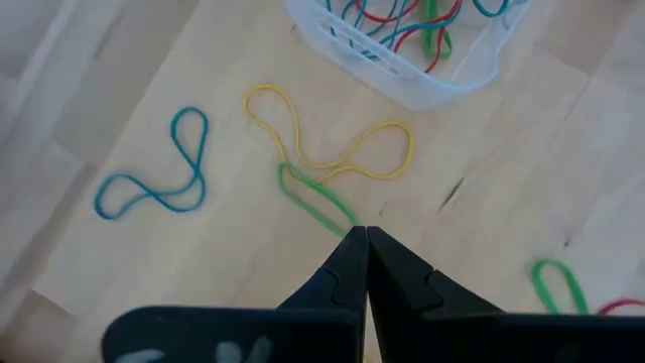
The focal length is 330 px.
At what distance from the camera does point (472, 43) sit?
24.0cm

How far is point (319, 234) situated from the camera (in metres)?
0.242

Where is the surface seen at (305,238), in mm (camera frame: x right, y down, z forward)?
(-15, 39, 242)

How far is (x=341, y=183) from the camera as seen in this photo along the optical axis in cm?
24.3

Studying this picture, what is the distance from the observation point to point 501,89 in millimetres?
238

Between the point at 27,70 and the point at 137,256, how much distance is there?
173 mm

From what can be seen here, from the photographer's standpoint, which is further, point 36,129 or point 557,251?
point 36,129

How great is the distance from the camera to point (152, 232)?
248 mm

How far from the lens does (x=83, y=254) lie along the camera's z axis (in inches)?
9.86

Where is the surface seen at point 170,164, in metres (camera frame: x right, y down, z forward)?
(-0.118, -0.016, 0.249)

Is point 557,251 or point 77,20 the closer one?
point 557,251

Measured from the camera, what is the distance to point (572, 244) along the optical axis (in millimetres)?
233

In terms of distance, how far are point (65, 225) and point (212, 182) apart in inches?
4.80

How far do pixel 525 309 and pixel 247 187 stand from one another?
0.222 meters

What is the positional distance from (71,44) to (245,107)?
0.492 feet

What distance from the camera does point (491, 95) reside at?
239mm

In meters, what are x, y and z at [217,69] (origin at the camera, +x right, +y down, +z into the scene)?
(-0.083, -0.089, 0.249)

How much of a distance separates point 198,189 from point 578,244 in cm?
28.3

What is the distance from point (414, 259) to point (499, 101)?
0.679ft

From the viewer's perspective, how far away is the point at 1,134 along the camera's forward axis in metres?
0.256
